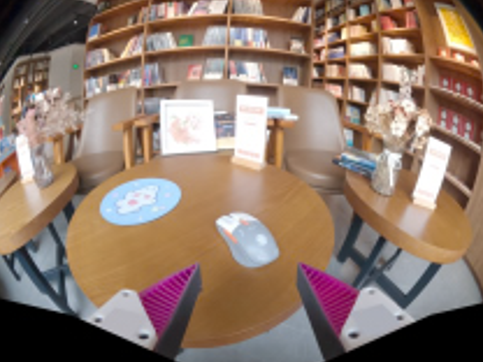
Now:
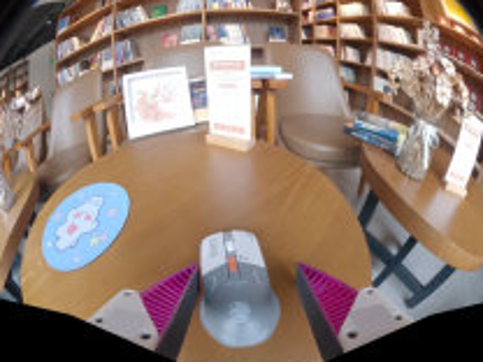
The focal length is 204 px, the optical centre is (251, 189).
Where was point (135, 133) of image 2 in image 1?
[167, 150]
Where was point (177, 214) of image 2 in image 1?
[215, 199]
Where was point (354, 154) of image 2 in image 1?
[341, 180]
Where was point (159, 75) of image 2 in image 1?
[190, 105]
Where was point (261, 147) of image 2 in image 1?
[270, 169]
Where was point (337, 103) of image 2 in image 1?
[336, 140]
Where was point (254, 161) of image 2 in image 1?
[264, 176]
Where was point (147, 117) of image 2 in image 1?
[178, 138]
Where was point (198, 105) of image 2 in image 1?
[220, 135]
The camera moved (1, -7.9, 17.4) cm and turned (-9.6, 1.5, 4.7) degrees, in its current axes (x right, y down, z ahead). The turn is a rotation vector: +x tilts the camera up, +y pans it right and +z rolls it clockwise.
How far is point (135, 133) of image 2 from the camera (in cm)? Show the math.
Same point in image 1: (167, 150)
Lens distortion: too large to triangulate
Depth by eye ≈ 69.9 cm
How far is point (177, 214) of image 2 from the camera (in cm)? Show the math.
Same point in image 1: (215, 199)
Lens distortion: small
Without the rotation = (215, 199) rotated by (9.6, -1.5, -4.7) degrees = (209, 168)
Parallax in y = 168 - 214 = -46 px
Pixels from centre = 168 - 189 = -21 px
Depth = (focal length × move down - pixels from centre × move ahead) / parallax = (204 × (-7.9) - (-21) × 17.4) / (-46) = (-1611.6 - (-365.4)) / (-46) = -1246.2 / (-46) = 27.1 cm
